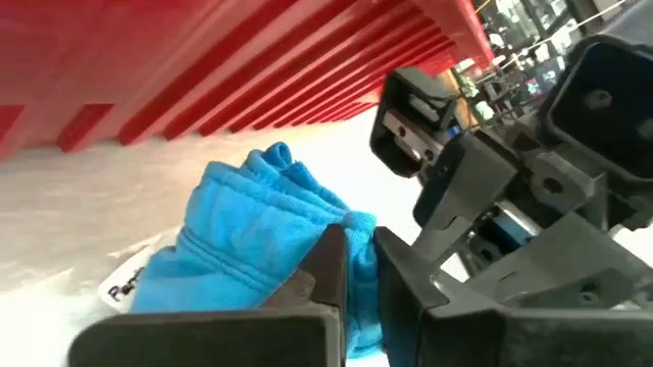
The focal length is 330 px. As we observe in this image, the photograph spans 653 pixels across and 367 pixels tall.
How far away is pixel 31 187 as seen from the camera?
6.99 inches

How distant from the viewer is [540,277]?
12.2cm

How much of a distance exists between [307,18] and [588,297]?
16.3cm

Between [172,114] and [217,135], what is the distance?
101 mm

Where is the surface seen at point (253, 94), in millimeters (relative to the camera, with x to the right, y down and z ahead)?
(-54, -67, 235)

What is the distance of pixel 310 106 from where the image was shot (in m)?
0.338

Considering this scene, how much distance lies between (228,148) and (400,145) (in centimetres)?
18.2

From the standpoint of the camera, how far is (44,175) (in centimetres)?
18.4

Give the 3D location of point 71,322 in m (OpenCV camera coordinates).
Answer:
(-0.132, 0.069, 0.168)

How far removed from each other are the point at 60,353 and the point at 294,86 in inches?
8.41

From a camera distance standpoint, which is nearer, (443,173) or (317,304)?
(317,304)

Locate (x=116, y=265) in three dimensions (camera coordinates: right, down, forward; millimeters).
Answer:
(-127, 46, 196)

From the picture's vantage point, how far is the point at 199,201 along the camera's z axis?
0.388 ft

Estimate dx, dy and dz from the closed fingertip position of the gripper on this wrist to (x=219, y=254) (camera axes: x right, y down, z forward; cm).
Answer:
(-4.7, 0.3, 0.2)

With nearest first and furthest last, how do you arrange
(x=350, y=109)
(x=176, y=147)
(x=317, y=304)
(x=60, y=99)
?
(x=317, y=304)
(x=60, y=99)
(x=176, y=147)
(x=350, y=109)

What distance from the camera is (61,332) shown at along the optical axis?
0.534 ft

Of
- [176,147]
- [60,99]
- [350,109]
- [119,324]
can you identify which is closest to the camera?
[119,324]

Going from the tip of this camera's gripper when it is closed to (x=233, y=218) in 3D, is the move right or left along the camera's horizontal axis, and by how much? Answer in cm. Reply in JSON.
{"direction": "left", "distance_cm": 4.3}

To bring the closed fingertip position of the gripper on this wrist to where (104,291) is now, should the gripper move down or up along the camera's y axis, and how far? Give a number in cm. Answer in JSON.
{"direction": "down", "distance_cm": 3.9}

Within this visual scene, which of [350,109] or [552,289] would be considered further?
[350,109]

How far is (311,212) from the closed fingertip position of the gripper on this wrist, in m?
0.020

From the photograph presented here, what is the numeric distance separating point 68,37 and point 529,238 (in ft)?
0.609

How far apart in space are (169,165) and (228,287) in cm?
17.7

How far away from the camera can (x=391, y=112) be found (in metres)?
0.178

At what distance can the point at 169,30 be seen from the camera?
118 millimetres

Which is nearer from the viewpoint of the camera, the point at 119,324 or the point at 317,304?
the point at 119,324

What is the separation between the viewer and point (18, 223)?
0.167 m
